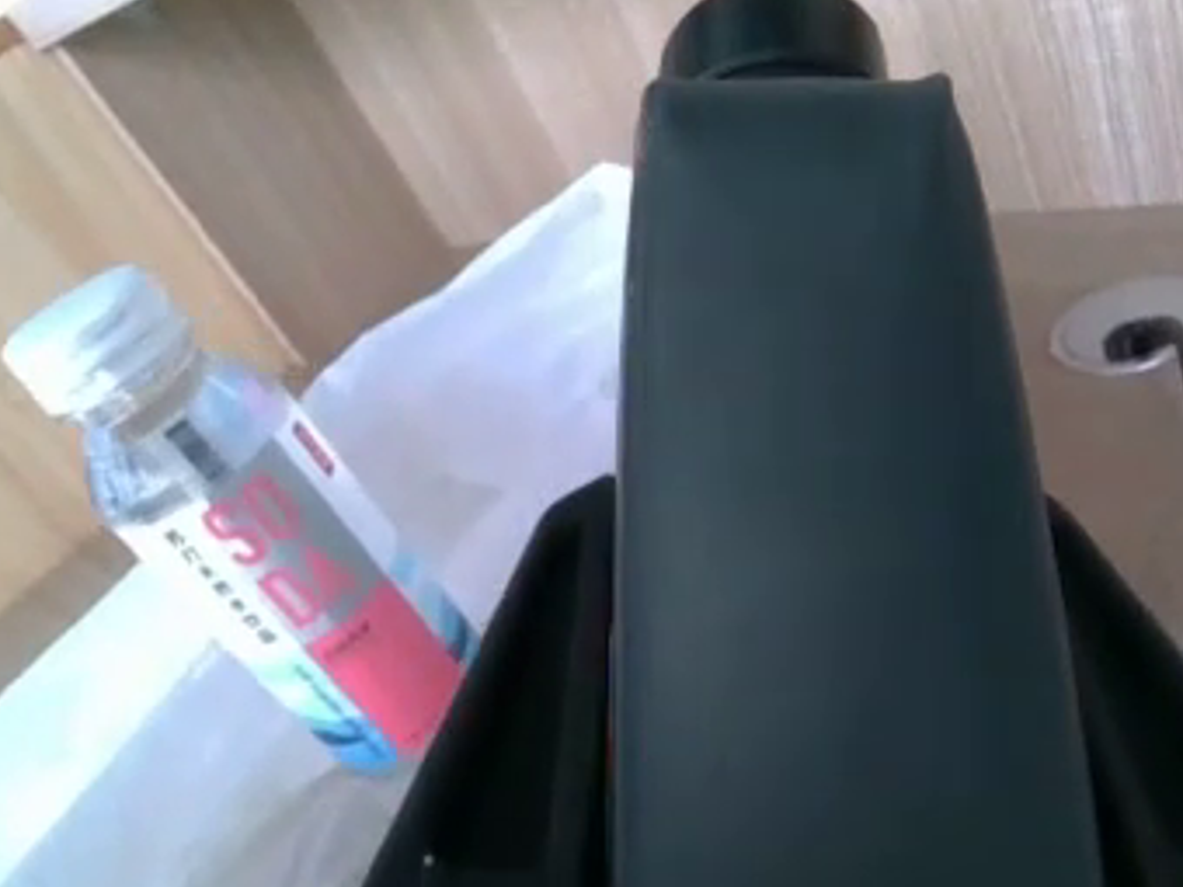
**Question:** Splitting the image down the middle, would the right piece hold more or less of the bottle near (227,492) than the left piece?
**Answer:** less

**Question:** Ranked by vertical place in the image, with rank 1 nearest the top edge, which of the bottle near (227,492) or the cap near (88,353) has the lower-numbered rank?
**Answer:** the cap

